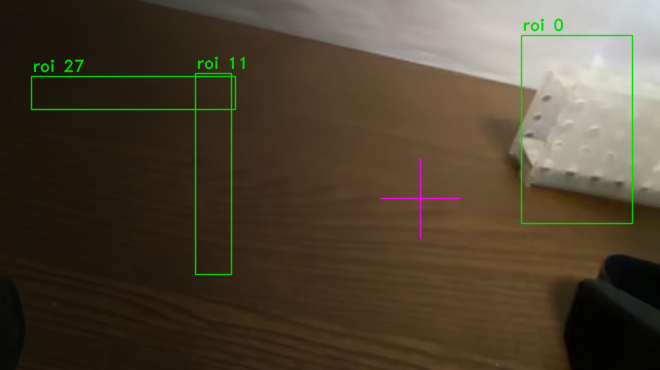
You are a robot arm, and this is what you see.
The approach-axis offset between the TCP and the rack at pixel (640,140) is 33.0 cm.
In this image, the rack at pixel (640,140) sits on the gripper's right.
